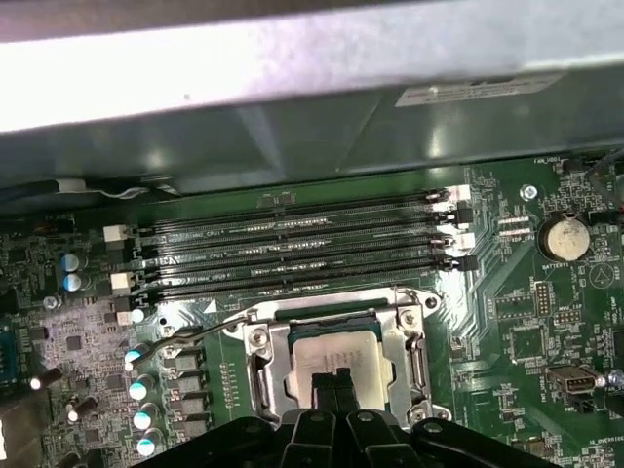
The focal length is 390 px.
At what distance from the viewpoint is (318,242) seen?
7.05 inches

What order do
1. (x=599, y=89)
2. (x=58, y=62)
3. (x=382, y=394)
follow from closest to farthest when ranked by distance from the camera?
(x=58, y=62) → (x=599, y=89) → (x=382, y=394)

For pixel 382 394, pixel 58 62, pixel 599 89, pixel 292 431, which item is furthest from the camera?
pixel 382 394

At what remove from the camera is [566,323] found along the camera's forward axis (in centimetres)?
18.5

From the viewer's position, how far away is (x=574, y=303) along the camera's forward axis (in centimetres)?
18.5

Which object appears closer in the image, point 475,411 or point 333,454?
point 333,454

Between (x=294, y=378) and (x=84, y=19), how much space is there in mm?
167

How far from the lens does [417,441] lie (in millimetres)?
103

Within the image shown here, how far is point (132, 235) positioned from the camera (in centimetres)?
16.7

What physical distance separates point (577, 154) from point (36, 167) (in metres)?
0.216

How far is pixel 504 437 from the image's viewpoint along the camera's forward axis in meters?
0.186

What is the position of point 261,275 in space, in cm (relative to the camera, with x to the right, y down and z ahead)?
(-2.2, 1.7, 18.0)

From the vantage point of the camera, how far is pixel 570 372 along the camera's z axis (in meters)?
0.178

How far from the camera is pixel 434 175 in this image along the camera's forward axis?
180mm

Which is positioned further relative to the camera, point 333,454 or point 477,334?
point 477,334

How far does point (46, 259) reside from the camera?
0.585ft

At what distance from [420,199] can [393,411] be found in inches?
3.88

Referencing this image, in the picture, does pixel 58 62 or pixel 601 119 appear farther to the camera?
pixel 601 119

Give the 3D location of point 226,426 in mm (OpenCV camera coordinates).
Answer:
(-22, 50, 102)

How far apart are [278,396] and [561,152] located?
0.174 m

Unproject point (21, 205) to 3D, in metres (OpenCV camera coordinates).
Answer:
(-0.112, -0.013, 0.149)

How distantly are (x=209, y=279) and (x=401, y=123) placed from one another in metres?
0.119

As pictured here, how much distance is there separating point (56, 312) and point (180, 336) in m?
0.061
